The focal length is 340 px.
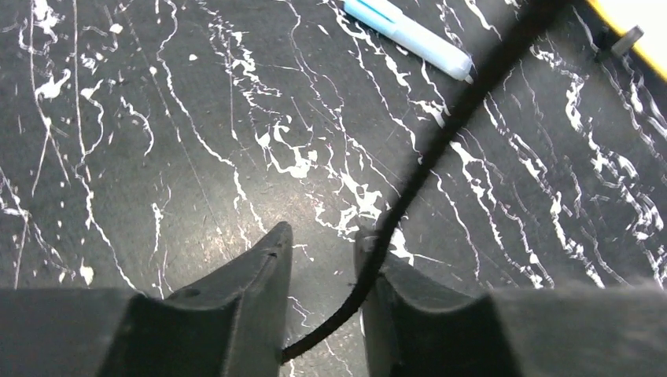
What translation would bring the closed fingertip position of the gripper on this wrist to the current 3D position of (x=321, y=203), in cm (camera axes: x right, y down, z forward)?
(-0.2, -1.0, 7.7)

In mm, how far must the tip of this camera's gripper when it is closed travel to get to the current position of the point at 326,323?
86

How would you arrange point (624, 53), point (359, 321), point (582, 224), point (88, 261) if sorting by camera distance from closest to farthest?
point (88, 261) → point (359, 321) → point (582, 224) → point (624, 53)

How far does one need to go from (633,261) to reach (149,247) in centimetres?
39.3

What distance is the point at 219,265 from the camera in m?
0.198

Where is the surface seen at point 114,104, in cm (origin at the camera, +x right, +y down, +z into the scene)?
(-12.9, -5.3, 20.3)

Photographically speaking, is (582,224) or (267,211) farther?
(582,224)

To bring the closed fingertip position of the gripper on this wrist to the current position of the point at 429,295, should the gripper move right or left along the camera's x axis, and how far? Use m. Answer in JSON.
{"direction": "right", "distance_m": 0.025}

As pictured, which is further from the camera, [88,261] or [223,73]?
[223,73]

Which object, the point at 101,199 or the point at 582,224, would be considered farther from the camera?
the point at 582,224

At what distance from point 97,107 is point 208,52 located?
0.257 ft

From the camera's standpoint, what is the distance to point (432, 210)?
9.92 inches

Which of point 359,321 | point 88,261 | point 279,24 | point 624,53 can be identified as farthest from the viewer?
point 624,53

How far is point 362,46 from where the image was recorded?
0.899ft

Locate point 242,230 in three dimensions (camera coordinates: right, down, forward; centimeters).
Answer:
(-5.1, 2.4, 20.7)

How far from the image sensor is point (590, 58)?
14.44 inches

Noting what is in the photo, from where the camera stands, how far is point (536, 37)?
0.347 m

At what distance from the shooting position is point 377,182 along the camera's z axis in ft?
0.800

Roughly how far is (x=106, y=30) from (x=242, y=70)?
0.285ft

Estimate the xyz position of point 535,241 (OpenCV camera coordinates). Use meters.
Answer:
(0.169, 0.040, 0.274)

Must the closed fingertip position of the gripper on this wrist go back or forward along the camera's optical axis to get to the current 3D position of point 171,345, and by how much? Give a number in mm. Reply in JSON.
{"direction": "back", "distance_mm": 110}

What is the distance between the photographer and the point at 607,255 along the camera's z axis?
29.5cm

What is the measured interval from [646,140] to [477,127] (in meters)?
0.221

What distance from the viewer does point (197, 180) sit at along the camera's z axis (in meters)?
0.206

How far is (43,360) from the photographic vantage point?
0.098 feet

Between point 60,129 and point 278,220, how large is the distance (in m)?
0.134

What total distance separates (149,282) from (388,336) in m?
0.166
